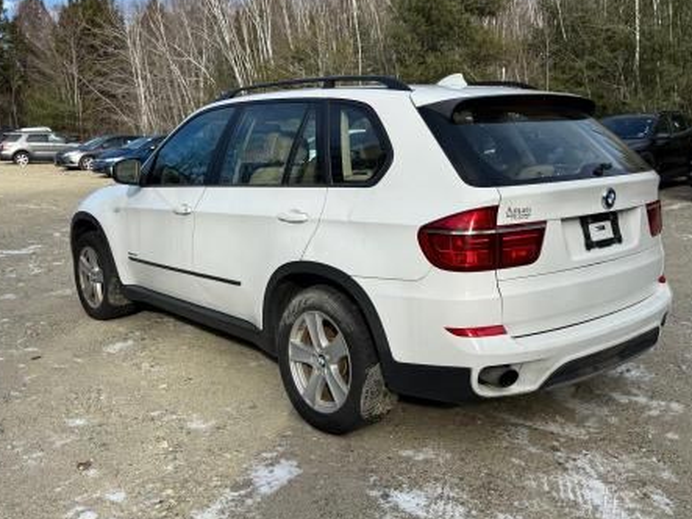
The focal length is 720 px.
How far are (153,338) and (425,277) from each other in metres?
3.03

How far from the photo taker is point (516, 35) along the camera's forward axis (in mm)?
28516

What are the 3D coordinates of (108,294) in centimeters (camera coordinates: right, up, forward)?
(-187, -27, 570)

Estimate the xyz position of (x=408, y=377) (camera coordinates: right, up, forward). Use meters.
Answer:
(0.28, -0.53, 3.27)

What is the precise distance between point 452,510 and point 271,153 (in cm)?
211

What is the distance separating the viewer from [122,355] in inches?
202

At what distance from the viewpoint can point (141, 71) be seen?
4737 centimetres

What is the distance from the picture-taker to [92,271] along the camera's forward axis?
590cm

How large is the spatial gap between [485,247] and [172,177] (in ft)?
8.50

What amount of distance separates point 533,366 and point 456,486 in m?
0.64

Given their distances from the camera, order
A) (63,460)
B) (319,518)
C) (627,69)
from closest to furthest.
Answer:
(319,518) < (63,460) < (627,69)

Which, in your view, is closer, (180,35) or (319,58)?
(319,58)

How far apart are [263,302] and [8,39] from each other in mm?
68233

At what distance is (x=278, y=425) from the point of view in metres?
3.90

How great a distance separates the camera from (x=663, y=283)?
3.98m

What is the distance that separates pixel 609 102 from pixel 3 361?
21823 millimetres

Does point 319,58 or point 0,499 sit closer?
point 0,499

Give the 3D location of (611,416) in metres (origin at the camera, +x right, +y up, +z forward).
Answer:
(1.42, -0.84, 3.89)

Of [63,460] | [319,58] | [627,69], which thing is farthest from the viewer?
[319,58]

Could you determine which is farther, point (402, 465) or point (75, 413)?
point (75, 413)

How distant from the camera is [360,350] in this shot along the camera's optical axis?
3.40 meters

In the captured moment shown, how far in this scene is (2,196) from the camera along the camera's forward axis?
60.1 ft

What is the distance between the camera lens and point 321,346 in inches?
144
